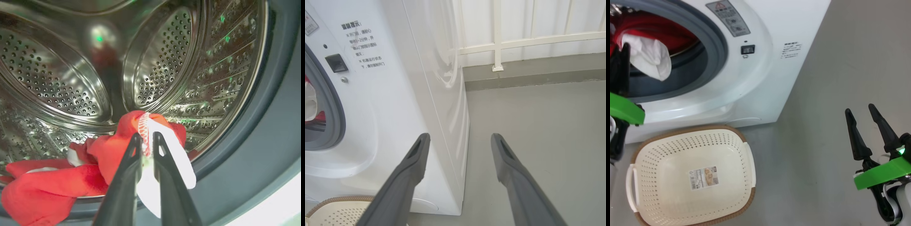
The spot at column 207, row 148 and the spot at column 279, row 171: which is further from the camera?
the spot at column 207, row 148
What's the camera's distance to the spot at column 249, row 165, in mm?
164 millimetres
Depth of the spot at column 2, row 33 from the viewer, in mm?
251 millimetres
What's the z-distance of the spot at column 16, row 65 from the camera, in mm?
284 millimetres
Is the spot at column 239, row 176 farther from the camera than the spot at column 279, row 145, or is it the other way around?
the spot at column 239, row 176
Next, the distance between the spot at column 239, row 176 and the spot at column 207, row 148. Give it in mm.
61 millimetres
